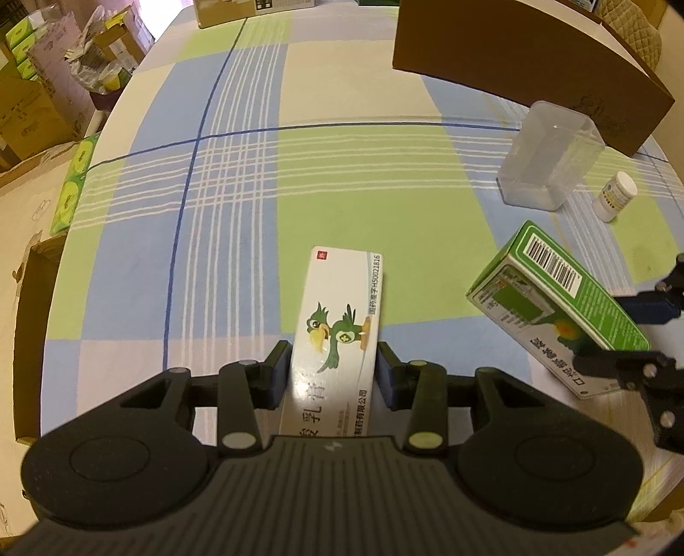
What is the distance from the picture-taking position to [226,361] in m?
0.17

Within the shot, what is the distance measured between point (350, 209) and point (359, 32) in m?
0.30

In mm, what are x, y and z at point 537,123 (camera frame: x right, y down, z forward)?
(132, -97, 160)

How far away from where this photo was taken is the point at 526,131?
17.5 centimetres

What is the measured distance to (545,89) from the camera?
249mm

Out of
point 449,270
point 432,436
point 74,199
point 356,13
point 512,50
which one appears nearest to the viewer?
point 432,436

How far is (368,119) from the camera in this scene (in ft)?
0.84

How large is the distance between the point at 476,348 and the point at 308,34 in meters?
0.41

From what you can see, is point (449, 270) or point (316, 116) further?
point (316, 116)

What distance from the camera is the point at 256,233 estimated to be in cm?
20.8

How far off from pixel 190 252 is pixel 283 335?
88mm

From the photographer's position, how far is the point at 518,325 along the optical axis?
16.4 cm

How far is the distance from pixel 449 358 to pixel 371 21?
449 mm

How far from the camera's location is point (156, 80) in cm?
29.8

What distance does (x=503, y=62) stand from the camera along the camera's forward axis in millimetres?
242

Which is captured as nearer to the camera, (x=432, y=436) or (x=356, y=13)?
(x=432, y=436)

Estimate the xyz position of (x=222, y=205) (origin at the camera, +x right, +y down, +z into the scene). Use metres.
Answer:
(-0.081, -0.048, 0.218)

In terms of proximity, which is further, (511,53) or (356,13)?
(356,13)

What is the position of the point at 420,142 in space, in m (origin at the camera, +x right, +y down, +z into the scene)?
(0.073, -0.110, 0.247)

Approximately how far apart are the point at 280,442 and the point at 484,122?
31.4 centimetres

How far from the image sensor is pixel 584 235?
0.692ft

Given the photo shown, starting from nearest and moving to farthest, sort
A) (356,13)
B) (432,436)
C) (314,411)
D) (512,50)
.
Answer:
(432,436), (314,411), (512,50), (356,13)

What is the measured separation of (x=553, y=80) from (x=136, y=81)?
49.9 cm
